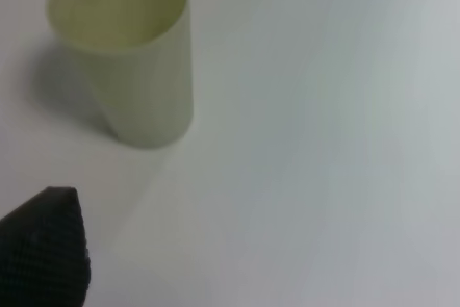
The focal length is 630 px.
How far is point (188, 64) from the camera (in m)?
0.355
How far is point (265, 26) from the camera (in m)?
0.464
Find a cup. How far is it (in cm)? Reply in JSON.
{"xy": [117, 6], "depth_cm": 35.6}
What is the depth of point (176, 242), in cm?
35.7
